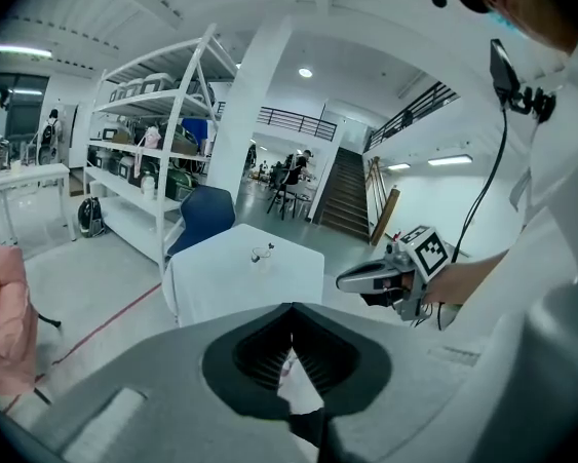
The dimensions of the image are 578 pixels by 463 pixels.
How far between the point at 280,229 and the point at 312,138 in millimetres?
4799

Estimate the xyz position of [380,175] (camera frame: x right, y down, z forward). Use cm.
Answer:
(257.6, -160.0, 383.3)

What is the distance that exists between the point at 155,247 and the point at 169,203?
18.68 inches

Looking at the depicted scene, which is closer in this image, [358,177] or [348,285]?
[348,285]

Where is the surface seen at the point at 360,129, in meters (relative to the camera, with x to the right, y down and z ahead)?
(3.288, -4.706, 5.962)

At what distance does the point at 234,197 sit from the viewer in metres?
1.51

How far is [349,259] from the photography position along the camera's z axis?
2317mm

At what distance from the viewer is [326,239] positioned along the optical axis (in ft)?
9.15

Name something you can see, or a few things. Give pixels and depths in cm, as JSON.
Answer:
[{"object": "cup", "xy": [262, 255], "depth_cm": 64.6}]

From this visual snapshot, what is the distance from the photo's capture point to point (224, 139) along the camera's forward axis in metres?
1.17

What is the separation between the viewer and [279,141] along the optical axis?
225.45 inches

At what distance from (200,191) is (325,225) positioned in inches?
107.27

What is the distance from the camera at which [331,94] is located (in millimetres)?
5173

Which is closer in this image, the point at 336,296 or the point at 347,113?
the point at 336,296

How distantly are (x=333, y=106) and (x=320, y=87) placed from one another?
0.98m

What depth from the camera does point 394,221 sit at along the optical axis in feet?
14.81

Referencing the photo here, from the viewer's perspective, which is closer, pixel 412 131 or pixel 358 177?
pixel 412 131

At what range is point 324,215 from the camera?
352.4 centimetres
